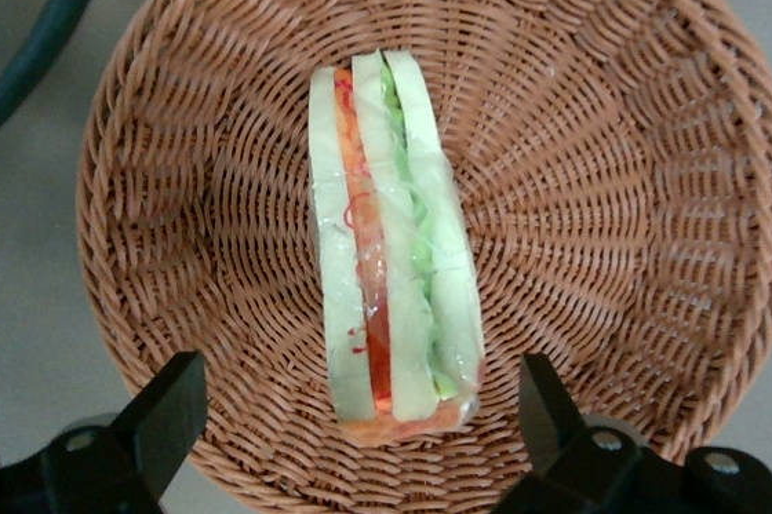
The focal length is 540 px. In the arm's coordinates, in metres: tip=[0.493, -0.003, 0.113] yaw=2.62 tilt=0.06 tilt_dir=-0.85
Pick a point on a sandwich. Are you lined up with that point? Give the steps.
Sandwich: pixel (392, 294)
Going straight down, the gripper lands at: (366, 361)
Offset right in the picture ≈ 0.007 m
Offset up in the picture ≈ 0.019 m
Picture right, in the arm's axes = (cos(yaw), sin(yaw)) = (cos(2.62), sin(2.62)) = (-0.867, 0.498)
Picture up, in the arm's axes = (-sin(yaw), cos(yaw)) = (-0.498, -0.867)
Move = offset right × picture right + offset up × picture up = 0.007 × (-0.867, 0.498) + 0.019 × (-0.498, -0.867) = (-0.016, -0.013) m
Target = tip + move = (0.493, -0.003) + (-0.016, -0.013) = (0.477, -0.016) m
Distance to move = √((-0.016)² + (-0.013)²) = 0.021 m
Lined up (within 0.02 m)? 0.021 ≥ 0.02, so no
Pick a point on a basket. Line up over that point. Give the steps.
Basket: pixel (623, 197)
Going straight down, the gripper lands at: (366, 361)
Offset right in the picture ≈ 0.109 m
Offset up in the picture ≈ 0.035 m
Picture right, in the arm's axes = (cos(yaw), sin(yaw)) = (cos(2.62), sin(2.62)) = (-0.867, 0.498)
Picture up, in the arm's axes = (-sin(yaw), cos(yaw)) = (-0.498, -0.867)
Move = offset right × picture right + offset up × picture up = 0.109 × (-0.867, 0.498) + 0.035 × (-0.498, -0.867) = (-0.112, 0.024) m
Target = tip + move = (0.493, -0.003) + (-0.112, 0.024) = (0.381, 0.021) m
Distance to move = √((-0.112)² + 0.024²) = 0.115 m
Already lined up (within 0.02 m)? 0.115 ≥ 0.02, so no
